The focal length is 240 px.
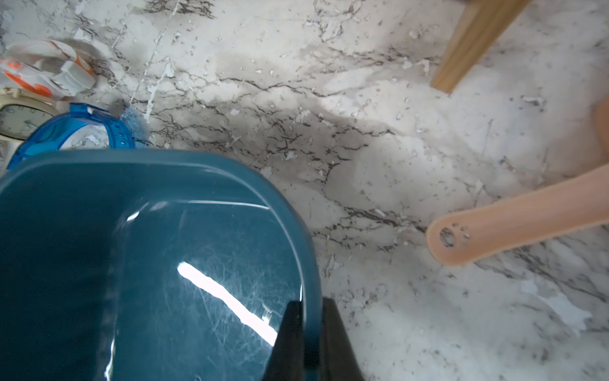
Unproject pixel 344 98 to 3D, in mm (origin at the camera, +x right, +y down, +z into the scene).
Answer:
(26, -55, 149)

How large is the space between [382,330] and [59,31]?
1.079 ft

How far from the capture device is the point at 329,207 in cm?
14.7

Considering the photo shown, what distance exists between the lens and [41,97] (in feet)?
0.56

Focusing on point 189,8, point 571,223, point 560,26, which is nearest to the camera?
point 571,223

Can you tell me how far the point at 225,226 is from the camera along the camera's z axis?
0.14 meters

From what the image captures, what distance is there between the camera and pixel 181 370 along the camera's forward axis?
144mm

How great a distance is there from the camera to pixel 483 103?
135mm

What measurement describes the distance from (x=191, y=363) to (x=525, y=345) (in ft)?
0.60

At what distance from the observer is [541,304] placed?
0.12m

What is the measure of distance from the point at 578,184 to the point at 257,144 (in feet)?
0.54

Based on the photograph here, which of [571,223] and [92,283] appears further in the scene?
[92,283]

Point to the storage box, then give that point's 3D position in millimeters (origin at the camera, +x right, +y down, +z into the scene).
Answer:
(57, 264), at (-133, 36, 127)

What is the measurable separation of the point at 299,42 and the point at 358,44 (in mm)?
39

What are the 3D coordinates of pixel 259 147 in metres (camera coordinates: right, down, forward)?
(-0.030, -0.027, 0.157)

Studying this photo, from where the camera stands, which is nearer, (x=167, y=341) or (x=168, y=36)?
(x=167, y=341)

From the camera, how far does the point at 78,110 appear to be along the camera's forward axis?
0.16 m

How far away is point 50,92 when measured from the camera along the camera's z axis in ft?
0.57
